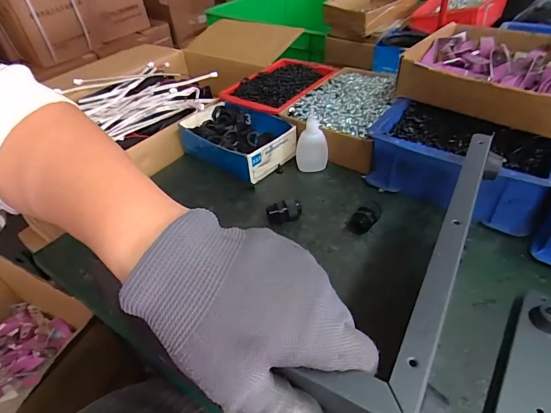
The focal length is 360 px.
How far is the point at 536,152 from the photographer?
1.408ft

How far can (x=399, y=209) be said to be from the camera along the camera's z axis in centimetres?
46.1

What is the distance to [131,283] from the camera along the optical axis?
16.2cm

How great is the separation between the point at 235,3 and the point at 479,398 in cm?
139.5

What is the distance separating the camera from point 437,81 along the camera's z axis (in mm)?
462

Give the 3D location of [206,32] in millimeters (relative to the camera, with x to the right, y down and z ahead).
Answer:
(-177, -447, 930)

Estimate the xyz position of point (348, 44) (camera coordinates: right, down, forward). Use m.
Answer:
(0.163, -0.363, 0.814)

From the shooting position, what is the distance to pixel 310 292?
0.543ft

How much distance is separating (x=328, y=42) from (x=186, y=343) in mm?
813

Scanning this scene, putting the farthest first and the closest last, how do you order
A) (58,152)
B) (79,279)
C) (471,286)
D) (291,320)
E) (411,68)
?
(411,68)
(79,279)
(471,286)
(58,152)
(291,320)

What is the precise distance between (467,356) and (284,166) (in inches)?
13.12

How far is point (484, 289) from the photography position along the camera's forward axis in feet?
1.212

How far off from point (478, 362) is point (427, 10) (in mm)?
707

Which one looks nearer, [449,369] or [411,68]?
[449,369]

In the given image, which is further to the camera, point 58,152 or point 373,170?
point 373,170

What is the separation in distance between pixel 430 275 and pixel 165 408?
369 millimetres

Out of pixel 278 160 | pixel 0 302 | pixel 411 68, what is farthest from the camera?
pixel 0 302

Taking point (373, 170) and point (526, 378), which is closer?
point (526, 378)

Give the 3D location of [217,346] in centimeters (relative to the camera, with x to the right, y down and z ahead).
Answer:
(-2.5, 6.1, 15.7)

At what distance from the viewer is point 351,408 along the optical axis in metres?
0.165

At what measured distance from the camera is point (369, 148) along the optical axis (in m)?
0.484

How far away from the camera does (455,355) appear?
320 mm

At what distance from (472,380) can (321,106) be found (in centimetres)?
41.1
